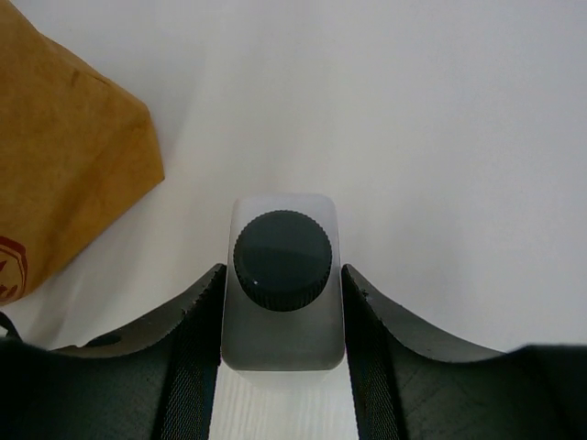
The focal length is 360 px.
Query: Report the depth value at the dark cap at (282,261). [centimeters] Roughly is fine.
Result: 11 centimeters
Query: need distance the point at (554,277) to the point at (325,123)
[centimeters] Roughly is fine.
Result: 24 centimeters
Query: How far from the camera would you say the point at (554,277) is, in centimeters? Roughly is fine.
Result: 29 centimeters
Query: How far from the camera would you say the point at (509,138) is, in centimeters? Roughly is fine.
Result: 34 centimeters
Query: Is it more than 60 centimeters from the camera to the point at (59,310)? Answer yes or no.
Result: No
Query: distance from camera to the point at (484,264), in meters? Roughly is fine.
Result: 0.30 meters
